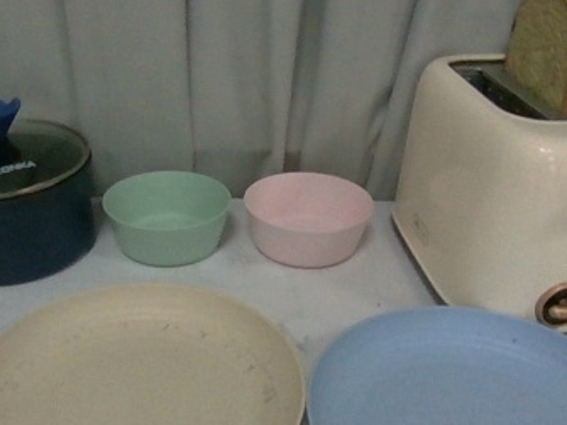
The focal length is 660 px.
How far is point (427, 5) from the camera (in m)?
0.56
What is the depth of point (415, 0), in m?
0.57
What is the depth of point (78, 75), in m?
0.61
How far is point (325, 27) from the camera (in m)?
0.58
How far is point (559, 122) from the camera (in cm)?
48.9
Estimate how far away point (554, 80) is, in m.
0.50
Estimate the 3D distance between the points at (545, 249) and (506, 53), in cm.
18.1
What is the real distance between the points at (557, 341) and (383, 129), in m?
0.27
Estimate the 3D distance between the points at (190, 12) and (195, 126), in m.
0.10
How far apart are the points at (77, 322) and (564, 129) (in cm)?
38.9
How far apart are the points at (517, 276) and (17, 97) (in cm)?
44.7
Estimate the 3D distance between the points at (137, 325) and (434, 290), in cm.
24.7
